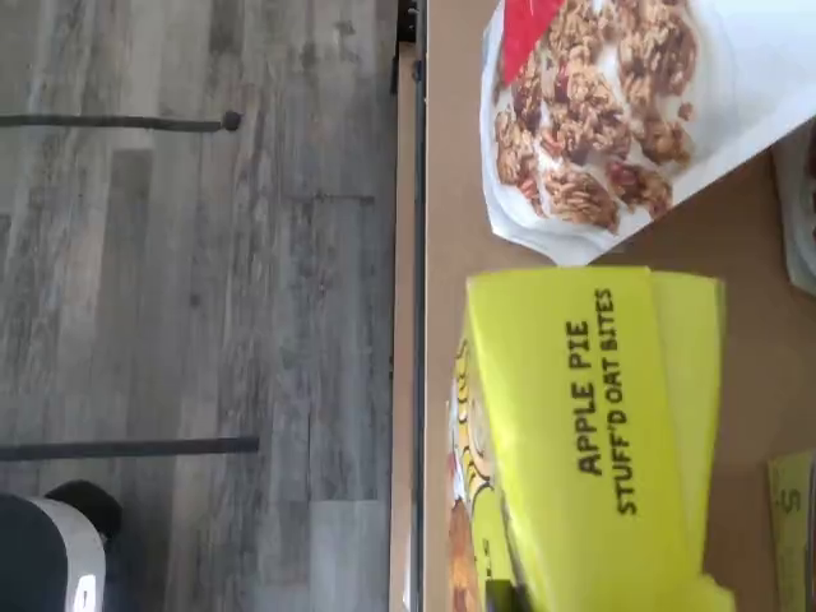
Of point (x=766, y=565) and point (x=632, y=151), point (x=632, y=151) is higher.
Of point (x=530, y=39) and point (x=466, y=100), point (x=530, y=39) is higher.
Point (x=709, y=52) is 13.3 cm above the table.
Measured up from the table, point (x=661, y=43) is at 12.3 cm.
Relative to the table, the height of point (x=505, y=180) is 3.0 cm.
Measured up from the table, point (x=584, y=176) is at 6.7 cm.
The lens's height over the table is 29.0 cm.
